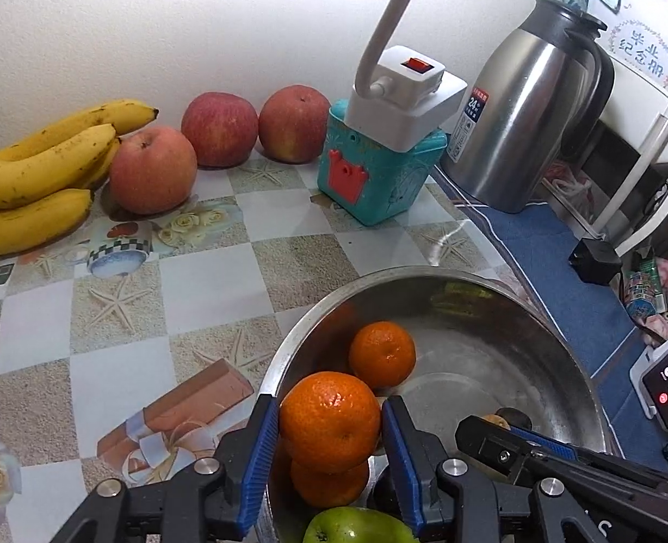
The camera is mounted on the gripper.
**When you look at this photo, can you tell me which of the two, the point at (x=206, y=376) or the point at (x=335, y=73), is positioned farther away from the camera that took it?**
The point at (x=335, y=73)

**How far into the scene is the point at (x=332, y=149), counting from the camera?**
260 mm

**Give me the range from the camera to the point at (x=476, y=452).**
130 mm

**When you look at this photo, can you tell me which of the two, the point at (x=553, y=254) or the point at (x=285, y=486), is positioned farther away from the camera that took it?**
The point at (x=553, y=254)

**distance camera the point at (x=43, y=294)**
169 mm

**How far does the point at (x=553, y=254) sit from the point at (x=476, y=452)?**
305 mm

